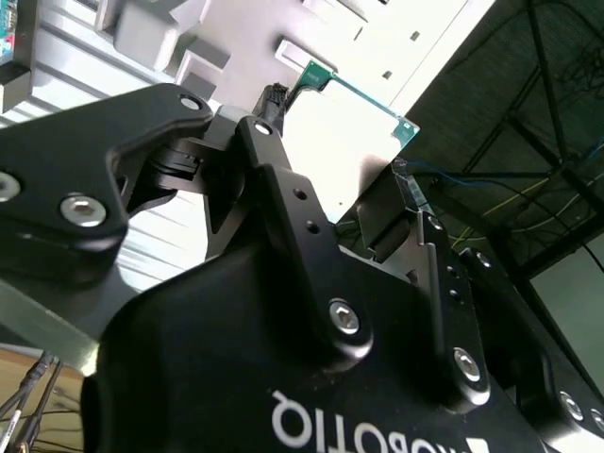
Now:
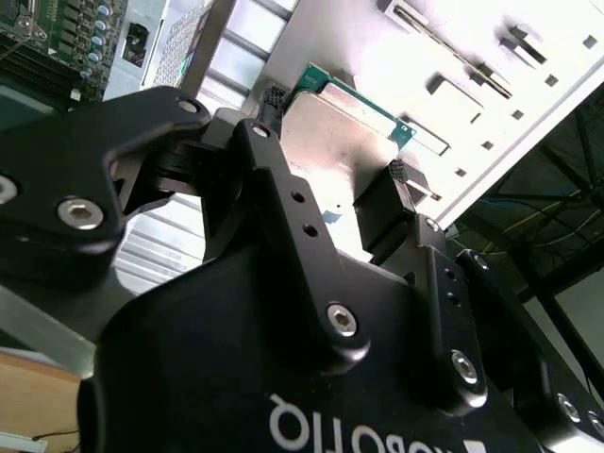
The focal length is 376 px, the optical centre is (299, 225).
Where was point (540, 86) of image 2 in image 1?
out of view
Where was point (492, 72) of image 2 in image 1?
out of view
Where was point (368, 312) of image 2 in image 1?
on the gripper
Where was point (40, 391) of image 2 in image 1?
out of view
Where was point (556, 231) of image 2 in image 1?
[536, 216]
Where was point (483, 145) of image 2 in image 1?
[381, 73]
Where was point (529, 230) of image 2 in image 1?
[508, 215]
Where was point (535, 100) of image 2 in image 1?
[431, 15]
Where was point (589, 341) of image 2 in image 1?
[562, 325]
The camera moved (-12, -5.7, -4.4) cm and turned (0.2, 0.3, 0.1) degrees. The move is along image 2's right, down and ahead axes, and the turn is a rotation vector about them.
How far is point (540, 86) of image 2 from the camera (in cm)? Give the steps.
Same point in image 1: out of view, so can't triangulate
Depth ≈ 35.4 cm
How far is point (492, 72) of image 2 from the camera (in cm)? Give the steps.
Same point in image 1: out of view, so can't triangulate
Depth ≈ 34.1 cm
